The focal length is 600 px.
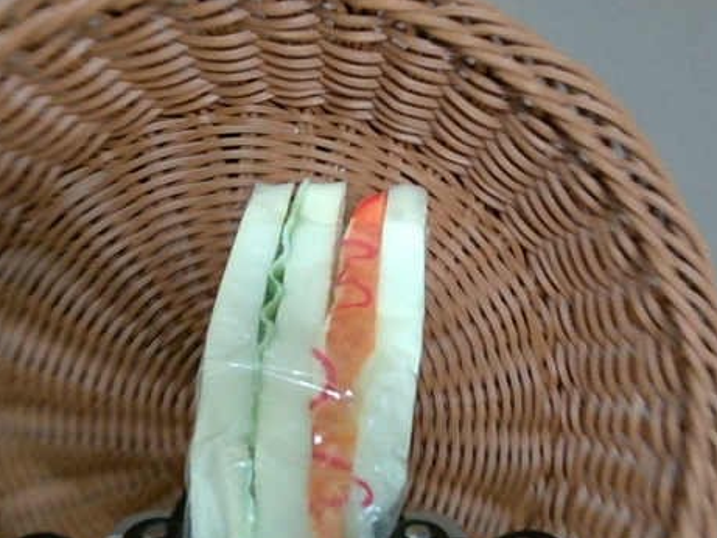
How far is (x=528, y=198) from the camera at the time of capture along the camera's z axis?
0.655 feet

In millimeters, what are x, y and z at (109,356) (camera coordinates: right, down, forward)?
(-90, 32, 213)

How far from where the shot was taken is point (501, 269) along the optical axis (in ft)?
0.702

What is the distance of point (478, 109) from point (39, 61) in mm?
128

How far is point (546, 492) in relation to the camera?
0.725 ft

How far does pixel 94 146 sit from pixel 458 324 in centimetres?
14.0

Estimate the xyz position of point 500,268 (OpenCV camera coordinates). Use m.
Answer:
(0.050, 0.000, 0.214)

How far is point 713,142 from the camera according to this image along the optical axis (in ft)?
0.766

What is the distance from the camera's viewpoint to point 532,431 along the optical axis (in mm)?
223

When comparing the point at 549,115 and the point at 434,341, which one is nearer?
the point at 549,115

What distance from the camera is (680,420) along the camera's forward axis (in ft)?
0.612

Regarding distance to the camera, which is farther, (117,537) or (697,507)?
(697,507)

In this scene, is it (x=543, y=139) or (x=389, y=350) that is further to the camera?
(x=543, y=139)

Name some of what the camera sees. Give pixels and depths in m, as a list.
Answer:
- sandwich [316,423]: 0.132 m
- basket [41,220]: 0.208 m

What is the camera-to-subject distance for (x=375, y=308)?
0.151 m

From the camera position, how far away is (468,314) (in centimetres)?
21.9

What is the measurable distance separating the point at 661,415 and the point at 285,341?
127 mm

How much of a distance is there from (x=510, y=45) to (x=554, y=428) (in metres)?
0.134
